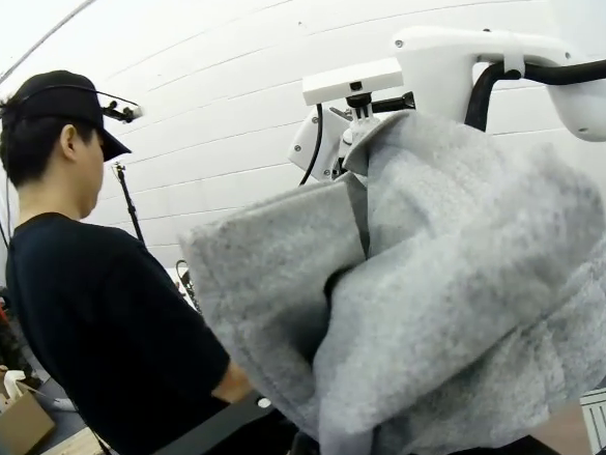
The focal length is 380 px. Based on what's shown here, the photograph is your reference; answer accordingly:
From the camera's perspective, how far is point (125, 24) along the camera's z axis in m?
1.804

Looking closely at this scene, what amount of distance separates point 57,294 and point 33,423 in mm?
2065

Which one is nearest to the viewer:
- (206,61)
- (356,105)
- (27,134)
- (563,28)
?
(356,105)

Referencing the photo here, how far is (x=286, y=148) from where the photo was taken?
1.803 metres

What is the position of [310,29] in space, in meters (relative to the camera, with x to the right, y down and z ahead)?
(0.038, -0.921, 1.578)

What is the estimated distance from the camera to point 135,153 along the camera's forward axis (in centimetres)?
210.8

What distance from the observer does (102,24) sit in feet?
6.024

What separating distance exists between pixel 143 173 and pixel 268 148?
0.864 m

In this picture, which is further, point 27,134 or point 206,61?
point 206,61

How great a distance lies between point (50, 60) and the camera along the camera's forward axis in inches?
79.69

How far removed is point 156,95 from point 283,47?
0.799m

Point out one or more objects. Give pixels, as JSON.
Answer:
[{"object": "training pants", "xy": [430, 317]}]

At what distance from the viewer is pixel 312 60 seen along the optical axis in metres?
1.629

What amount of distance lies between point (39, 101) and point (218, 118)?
142.6 cm

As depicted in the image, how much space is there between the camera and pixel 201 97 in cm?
185.6

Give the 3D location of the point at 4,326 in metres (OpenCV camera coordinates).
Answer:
(-2.291, 0.767, 2.149)

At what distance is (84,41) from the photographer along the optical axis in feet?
6.269
